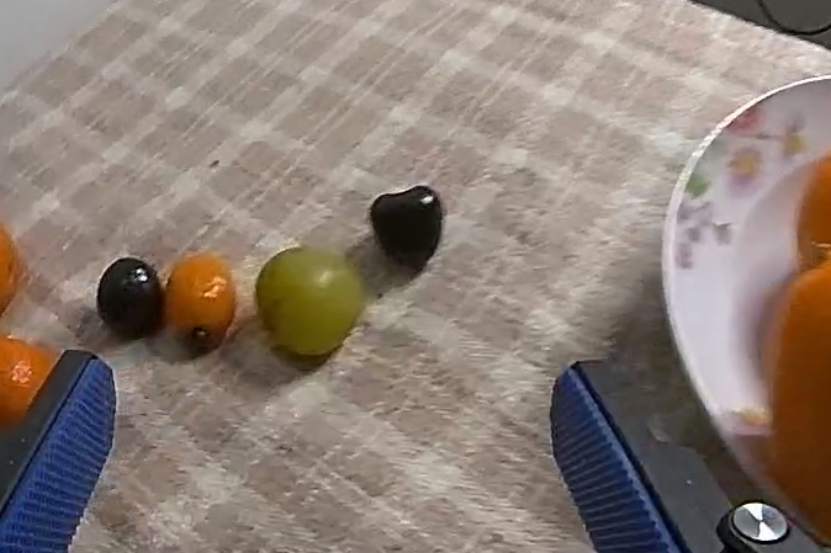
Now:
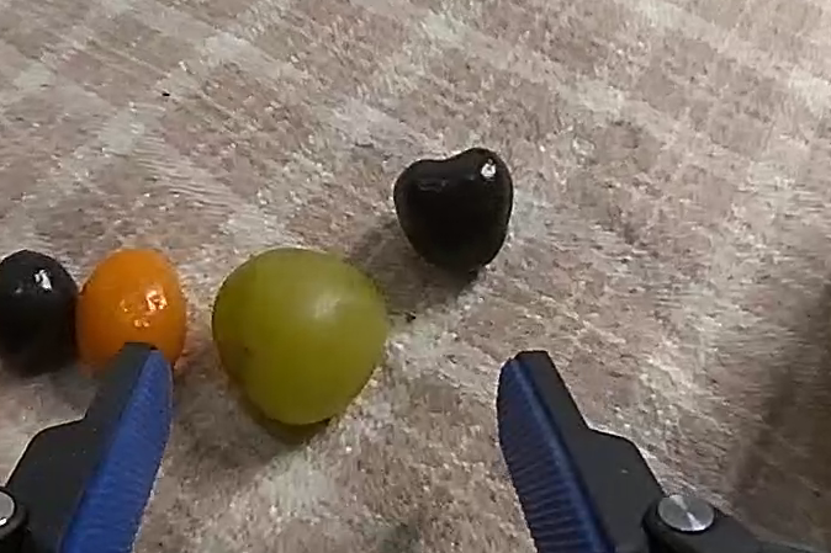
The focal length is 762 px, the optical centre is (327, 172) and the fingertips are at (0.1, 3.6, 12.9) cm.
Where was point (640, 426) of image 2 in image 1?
[527, 351]
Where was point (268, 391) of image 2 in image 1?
[287, 333]
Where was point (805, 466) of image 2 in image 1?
[645, 375]
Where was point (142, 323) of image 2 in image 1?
[209, 296]
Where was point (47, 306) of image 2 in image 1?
[144, 291]
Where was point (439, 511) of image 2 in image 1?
[399, 404]
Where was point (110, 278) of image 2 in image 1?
[188, 270]
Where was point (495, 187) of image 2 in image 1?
[431, 210]
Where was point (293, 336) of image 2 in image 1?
[301, 297]
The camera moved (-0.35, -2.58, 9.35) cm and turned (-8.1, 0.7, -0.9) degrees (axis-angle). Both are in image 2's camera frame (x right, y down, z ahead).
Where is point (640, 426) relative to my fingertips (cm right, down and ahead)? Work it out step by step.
Same point in image 1: (527, 351)
Lens distortion: too large to triangulate
Depth ≈ 13.3 cm
Right of the camera ≈ 6.1 cm
Down from the camera ≈ 4.9 cm
From the fingertips = (right, down, depth) − fingertips = (6.1, 4.9, 13.3) − (0.1, 3.6, 12.9) = (6.0, 1.3, 0.4) cm
Between the fingers? no
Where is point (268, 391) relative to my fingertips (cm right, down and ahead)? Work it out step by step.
Same point in image 1: (287, 333)
Lens distortion: small
With the camera's turn undone = (287, 333) rotated by (8.1, -0.7, 0.9) degrees = (277, 222)
Disparity in y = 222 − 391 = -169 px
Pixels from centre = 222 − 172 = 50 px
Depth = (focal length × move down − pixels from centre × move ahead) ÷ disparity = (762 × (-2.58) − 50 × 9.35) ÷ (-169) = (-1965.96 − 467.5) ÷ (-169) = -2433.46 ÷ (-169) = 14.4 cm
Right of the camera ≈ -1.2 cm
Down from the camera ≈ 4.3 cm
From the fingertips = (right, down, depth) − fingertips = (-1.2, 4.3, 14.4) − (0.1, 3.6, 12.9) = (-1.3, 0.7, 1.5) cm
Between the fingers? maybe
